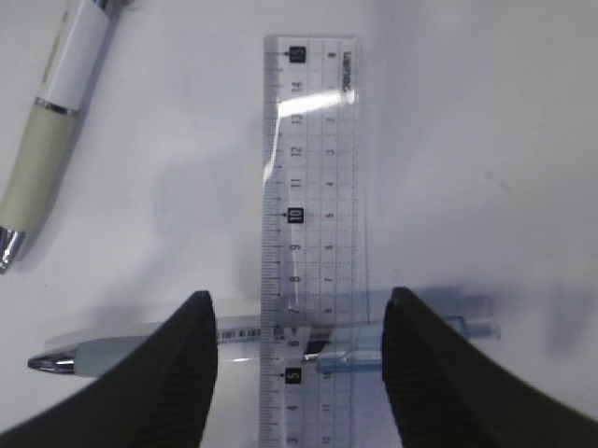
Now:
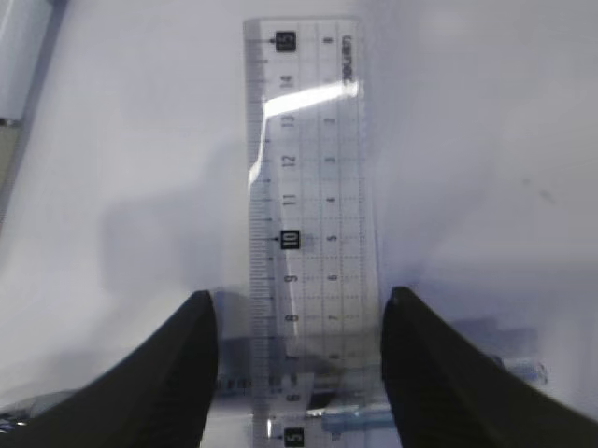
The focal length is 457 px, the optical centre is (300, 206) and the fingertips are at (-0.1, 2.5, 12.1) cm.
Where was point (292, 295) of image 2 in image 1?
[295, 260]
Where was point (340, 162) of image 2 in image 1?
[338, 154]
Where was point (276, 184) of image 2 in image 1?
[285, 170]
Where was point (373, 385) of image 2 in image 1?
[358, 336]
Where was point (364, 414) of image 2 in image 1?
[351, 359]
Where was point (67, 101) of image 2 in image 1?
[116, 96]
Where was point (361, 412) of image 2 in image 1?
[348, 357]
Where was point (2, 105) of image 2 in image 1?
[65, 97]
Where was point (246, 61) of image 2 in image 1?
[264, 69]
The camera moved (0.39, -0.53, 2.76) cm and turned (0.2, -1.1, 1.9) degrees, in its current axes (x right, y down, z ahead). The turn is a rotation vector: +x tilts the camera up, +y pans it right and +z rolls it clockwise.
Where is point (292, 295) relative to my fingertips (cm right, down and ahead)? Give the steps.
In image 1: (295, 260)
Lens distortion: small
With the camera's turn undone = (295, 260) rotated by (-0.2, 1.1, -1.9) degrees = (306, 262)
Shift in y = 262 − 295 = -33 px
Pixels from centre = 262 − 206 = 56 px
Depth = (focal length × move down − pixels from centre × move ahead) ÷ shift = (457 × (-0.53) − 56 × 2.76) ÷ (-33) = (-242.21 − 154.56) ÷ (-33) = -396.77 ÷ (-33) = 12.0 cm
Right of the camera = (x − centre x) × depth ÷ focal length = (292 − 300) × 12.0 ÷ 457 = -0.2 cm
Down from the camera = (y − centre y) × depth ÷ focal length = (295 − 206) × 12.0 ÷ 457 = 2.3 cm
Offset = (right, down, depth) − fingertips = (-0.2, 2.3, 12.0) − (-0.1, 2.5, 12.1) = (-0.1, -0.2, -0.1) cm
Between the fingers? yes
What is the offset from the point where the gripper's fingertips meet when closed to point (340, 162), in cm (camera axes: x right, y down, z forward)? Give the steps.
In image 1: (338, 154)
Lens distortion: small
With the camera's turn undone = (338, 154) rotated by (-0.2, 1.1, -1.9) degrees = (345, 154)
Shift in y = 154 − 162 = -8 px, too small to triangulate
Depth by eye ≈ 11.9 cm
Right of the camera = (x − centre x) × depth ÷ focal length = (340 − 300) × 11.9 ÷ 457 = 1.0 cm
Down from the camera = (y − centre y) × depth ÷ focal length = (162 − 206) × 11.9 ÷ 457 = -1.1 cm
Offset = (right, down, depth) − fingertips = (1.0, -1.1, 11.9) − (-0.1, 2.5, 12.1) = (1.1, -3.6, -0.2) cm
Between the fingers? no
